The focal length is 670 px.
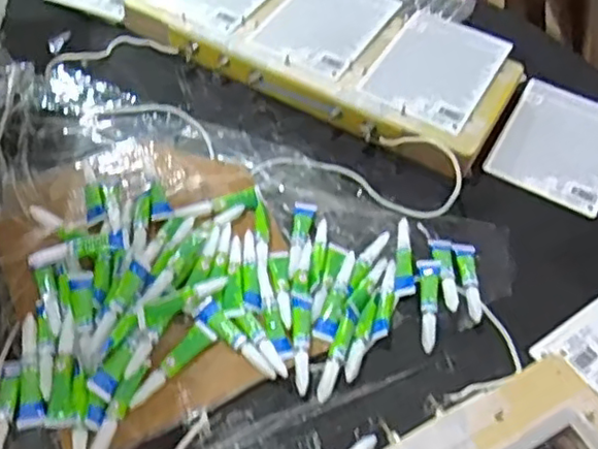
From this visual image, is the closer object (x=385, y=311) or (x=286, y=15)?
(x=385, y=311)

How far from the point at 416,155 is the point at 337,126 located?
0.278 ft

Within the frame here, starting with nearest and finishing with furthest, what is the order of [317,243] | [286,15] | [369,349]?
[369,349] < [317,243] < [286,15]

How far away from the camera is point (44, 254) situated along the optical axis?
0.538 metres

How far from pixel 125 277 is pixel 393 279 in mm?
227

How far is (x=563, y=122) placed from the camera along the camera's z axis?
2.394ft

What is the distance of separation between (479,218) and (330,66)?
8.61 inches

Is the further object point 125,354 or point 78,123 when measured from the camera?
point 78,123

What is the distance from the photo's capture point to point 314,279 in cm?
56.6

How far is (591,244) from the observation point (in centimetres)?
65.2

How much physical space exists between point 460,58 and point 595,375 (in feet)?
1.156

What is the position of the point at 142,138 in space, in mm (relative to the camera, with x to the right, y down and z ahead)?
(-158, -86, 660)

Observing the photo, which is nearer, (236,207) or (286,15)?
(236,207)

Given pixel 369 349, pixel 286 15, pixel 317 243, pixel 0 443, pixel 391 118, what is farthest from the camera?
pixel 286 15

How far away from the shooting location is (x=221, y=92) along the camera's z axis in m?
0.722

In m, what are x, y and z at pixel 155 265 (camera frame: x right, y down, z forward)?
(-0.119, 0.034, 0.544)

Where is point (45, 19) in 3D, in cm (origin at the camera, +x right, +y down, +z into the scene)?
(-30.2, -24.5, 76.9)

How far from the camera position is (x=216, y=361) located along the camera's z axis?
51.6 centimetres

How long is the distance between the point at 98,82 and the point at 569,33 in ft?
3.852

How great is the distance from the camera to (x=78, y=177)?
2.020ft

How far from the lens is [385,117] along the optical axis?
2.158ft

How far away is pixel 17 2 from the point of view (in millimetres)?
776

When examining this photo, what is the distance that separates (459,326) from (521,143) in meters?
0.249
